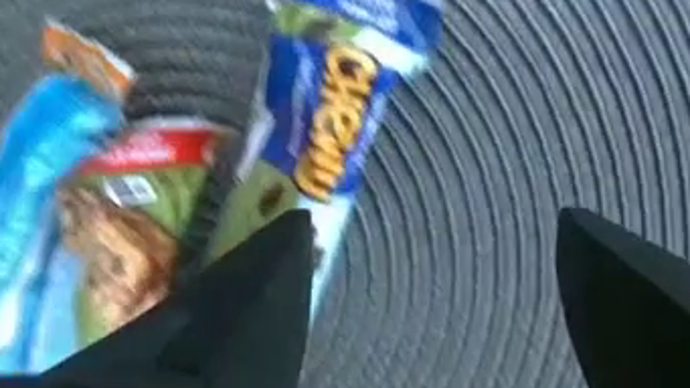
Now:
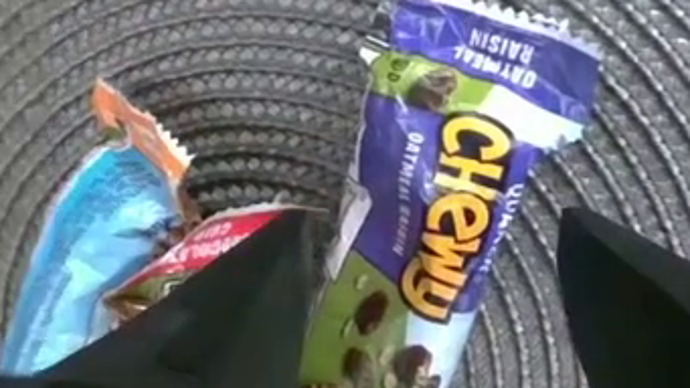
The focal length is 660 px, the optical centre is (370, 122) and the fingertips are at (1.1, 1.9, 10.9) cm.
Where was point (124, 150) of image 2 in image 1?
[71, 79]
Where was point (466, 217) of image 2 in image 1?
[343, 121]
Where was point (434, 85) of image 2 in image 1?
[321, 27]
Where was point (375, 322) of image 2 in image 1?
[273, 206]
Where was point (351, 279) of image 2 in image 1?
[256, 180]
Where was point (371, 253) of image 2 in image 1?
[272, 157]
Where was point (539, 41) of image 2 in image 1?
out of view
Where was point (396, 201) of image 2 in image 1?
[291, 115]
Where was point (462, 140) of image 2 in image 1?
[341, 64]
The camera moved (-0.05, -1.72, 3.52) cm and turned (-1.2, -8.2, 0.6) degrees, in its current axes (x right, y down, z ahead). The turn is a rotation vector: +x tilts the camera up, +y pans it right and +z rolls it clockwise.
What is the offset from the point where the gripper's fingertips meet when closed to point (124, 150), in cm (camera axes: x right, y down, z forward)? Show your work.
Same point in image 1: (71, 79)
Lens distortion: small
Without the rotation = (71, 79) rotated by (1.2, 8.2, -0.6) degrees = (178, 70)
Disparity in y = 70 - 150 = -80 px
Pixels from centre = 70 - 122 = -52 px
Depth = (focal length * move down - pixels from centre * move ahead) / disparity = (660 * (-1.72) - (-52) * 3.52) / (-80) = (-1135.2 - (-183.04)) / (-80) = -952.16 / (-80) = 11.9 cm
Right of the camera = (x - centre x) * depth / focal length = (124 - 370) * 11.9 / 660 = -4.4 cm
Down from the camera = (y - centre y) * depth / focal length = (150 - 122) * 11.9 / 660 = 0.5 cm
Offset = (right, down, depth) - fingertips = (-4.4, 0.5, 11.9) - (1.1, 1.9, 10.9) = (-5.5, -1.4, 1.0) cm
Between the fingers? no
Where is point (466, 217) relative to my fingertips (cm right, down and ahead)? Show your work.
Same point in image 1: (343, 121)
Lens distortion: small
Without the rotation = (343, 121) rotated by (1.2, 8.2, -0.6) degrees = (438, 107)
Disparity in y = 107 - 217 = -110 px
Pixels from centre = 107 - 122 = -15 px
Depth = (focal length * move down - pixels from centre * move ahead) / disparity = (660 * (-1.72) - (-15) * 3.52) / (-110) = (-1135.2 - (-52.8)) / (-110) = -1082.4 / (-110) = 9.8 cm
Right of the camera = (x - centre x) * depth / focal length = (466 - 370) * 9.8 / 660 = 1.4 cm
Down from the camera = (y - centre y) * depth / focal length = (217 - 122) * 9.8 / 660 = 1.4 cm
Offset = (right, down, depth) - fingertips = (1.4, 1.4, 9.8) - (1.1, 1.9, 10.9) = (0.3, -0.5, -1.1) cm
Between the fingers? yes
